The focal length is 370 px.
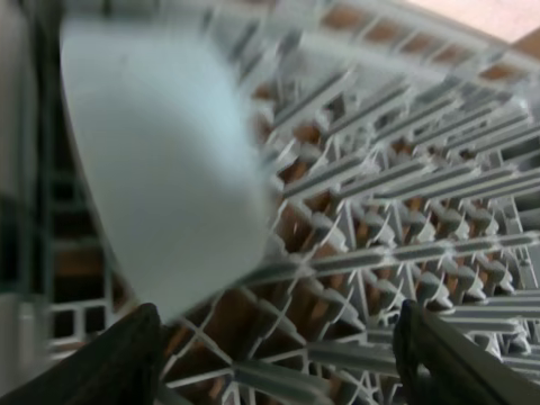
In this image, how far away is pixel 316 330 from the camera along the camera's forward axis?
0.250m

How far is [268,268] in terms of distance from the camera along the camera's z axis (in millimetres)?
245

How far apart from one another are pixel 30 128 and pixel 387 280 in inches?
10.21

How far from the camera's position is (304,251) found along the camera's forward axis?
10.31 inches

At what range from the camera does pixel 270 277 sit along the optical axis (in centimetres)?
24.1

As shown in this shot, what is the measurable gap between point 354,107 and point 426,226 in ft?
0.395

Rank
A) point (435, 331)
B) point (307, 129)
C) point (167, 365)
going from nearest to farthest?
point (435, 331), point (167, 365), point (307, 129)

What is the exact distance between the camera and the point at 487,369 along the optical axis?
0.062 meters

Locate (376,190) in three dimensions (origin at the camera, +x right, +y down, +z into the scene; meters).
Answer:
(0.081, -0.009, 0.279)

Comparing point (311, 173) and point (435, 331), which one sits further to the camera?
point (311, 173)

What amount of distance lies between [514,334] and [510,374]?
36.5cm

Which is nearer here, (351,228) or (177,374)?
(177,374)

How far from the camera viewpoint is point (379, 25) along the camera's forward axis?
255 mm

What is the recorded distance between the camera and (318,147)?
0.296 m

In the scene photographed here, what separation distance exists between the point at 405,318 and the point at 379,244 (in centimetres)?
20.6

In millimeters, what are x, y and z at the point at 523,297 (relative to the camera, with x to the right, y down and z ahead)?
(243, 91, 346)

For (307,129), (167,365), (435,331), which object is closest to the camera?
(435,331)

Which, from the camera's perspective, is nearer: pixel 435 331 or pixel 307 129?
pixel 435 331

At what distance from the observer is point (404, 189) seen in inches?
12.16

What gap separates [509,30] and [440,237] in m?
0.393

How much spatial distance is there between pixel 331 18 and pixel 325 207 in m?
0.135

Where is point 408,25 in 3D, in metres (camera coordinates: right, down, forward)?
(0.099, -0.126, 0.257)

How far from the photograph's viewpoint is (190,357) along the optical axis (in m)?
0.206
